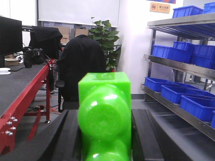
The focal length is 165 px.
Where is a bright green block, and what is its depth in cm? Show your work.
Location: (105, 111)
Opposite edges: (78, 116), (131, 116)
Apparent size = 131 - 78 = 53 px
Actual size ~ 2.9 cm
Distance = focal length * actual size / apparent size = 165 * 2.9 / 53 = 9.0 cm
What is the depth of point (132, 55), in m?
3.118
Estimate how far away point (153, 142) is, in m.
0.076
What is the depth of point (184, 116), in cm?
215.2
